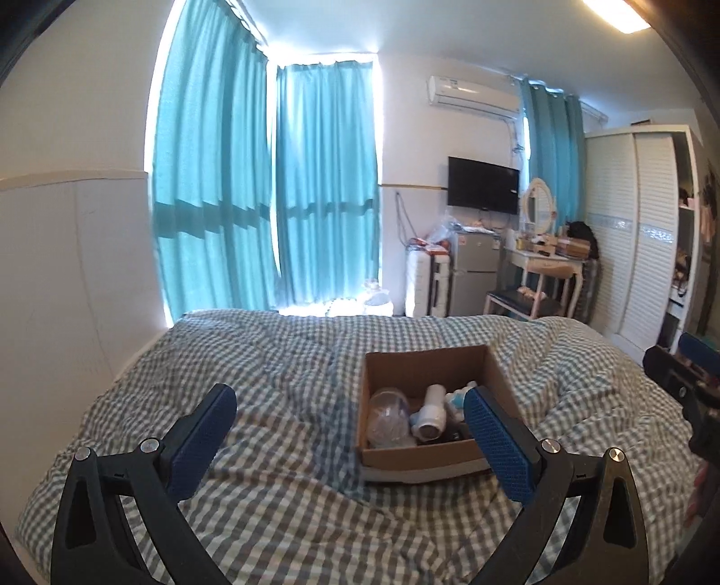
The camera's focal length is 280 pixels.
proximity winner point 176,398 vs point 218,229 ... Point 176,398
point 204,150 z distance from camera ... 1.08 meters
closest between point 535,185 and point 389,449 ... Point 389,449
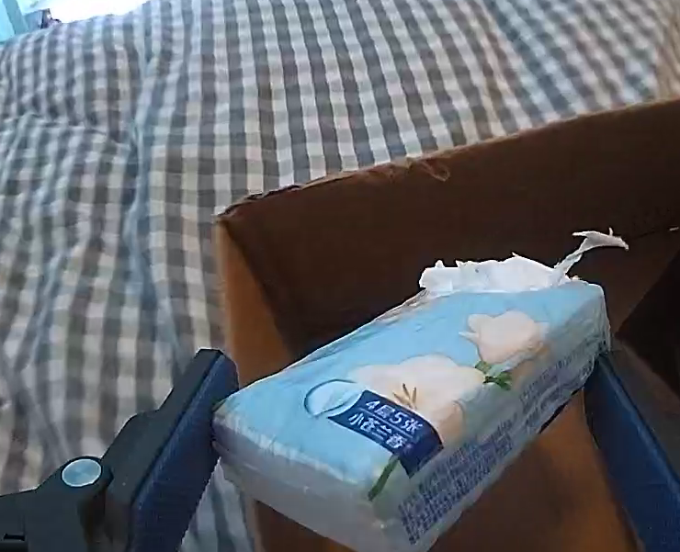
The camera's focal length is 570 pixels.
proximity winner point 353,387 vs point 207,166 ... Point 353,387
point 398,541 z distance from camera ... 0.08 meters
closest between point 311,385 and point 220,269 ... Point 311,385
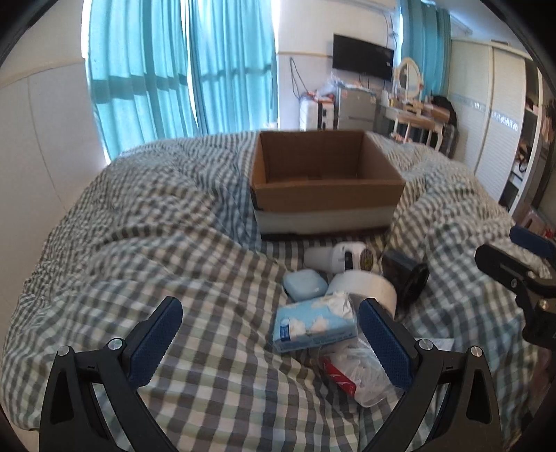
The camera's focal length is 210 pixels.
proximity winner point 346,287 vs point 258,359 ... Point 258,359
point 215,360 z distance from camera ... 0.14 meters
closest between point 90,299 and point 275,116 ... Point 90,299
